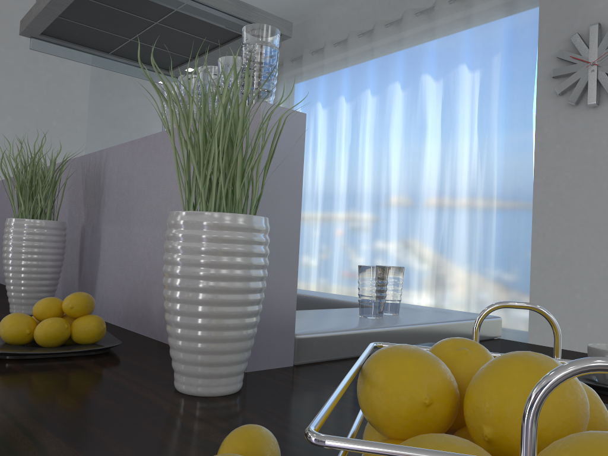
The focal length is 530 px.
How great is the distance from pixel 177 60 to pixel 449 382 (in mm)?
2838

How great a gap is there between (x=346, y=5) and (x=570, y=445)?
17.9 ft

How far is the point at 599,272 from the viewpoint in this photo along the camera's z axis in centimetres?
312

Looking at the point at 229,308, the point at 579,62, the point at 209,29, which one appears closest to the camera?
the point at 229,308

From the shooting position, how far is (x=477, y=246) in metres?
3.80

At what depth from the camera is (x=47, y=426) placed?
0.56 m

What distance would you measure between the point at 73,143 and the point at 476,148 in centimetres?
299

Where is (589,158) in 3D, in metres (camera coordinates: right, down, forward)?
(1.74, -0.42, 3.20)

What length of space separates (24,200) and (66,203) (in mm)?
230

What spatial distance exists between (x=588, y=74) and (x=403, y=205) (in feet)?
5.33

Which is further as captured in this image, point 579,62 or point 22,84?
point 22,84

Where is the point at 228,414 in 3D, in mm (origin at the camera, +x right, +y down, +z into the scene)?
(-91, 224, 632)

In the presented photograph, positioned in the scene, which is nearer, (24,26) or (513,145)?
(24,26)

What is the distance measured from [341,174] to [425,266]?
130 centimetres

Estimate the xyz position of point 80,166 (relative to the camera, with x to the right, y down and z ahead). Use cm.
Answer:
(-66, -18, 154)

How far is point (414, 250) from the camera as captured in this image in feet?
14.0

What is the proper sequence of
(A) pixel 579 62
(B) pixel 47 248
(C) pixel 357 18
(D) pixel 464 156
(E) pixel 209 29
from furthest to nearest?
(C) pixel 357 18 → (D) pixel 464 156 → (A) pixel 579 62 → (E) pixel 209 29 → (B) pixel 47 248

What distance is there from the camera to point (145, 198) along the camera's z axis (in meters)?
1.19

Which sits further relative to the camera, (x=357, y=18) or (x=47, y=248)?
(x=357, y=18)

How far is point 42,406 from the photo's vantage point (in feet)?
2.06

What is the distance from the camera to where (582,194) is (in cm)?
322

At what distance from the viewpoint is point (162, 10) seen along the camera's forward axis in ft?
7.32

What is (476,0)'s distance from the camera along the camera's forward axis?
3911 mm
